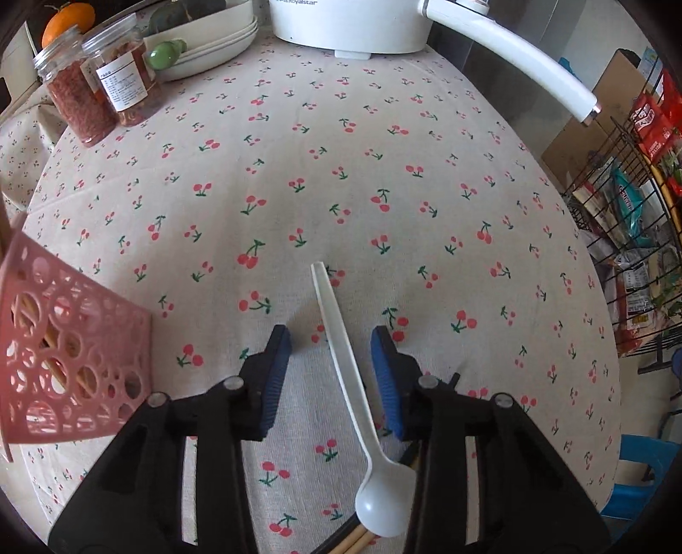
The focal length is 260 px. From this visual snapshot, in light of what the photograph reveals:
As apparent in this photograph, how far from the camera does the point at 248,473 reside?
0.316 feet

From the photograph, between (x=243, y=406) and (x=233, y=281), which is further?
(x=233, y=281)

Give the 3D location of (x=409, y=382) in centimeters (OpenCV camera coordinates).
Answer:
(2.7, 3.8, 7.9)

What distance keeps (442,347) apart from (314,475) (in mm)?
93

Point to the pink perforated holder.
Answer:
(72,375)

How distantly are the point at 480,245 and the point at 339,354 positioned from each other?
0.11 m

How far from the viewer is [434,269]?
0.14m

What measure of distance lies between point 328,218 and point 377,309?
0.196 ft

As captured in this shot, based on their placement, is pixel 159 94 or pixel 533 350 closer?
pixel 533 350

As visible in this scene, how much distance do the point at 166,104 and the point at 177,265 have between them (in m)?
0.20

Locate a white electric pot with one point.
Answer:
[353, 21]

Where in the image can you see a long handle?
[511,51]

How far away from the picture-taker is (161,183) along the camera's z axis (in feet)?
0.52

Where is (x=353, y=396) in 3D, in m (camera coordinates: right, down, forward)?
(0.011, 0.060, 0.112)

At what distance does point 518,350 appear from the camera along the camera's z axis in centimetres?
12.4

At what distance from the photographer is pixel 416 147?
0.592ft

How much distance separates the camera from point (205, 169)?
163 millimetres

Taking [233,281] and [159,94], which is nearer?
[233,281]

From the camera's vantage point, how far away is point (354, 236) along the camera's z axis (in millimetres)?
148

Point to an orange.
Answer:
[68, 18]

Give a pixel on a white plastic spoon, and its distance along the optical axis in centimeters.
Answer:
[348,375], 11.7 centimeters

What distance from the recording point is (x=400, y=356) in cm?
9.4
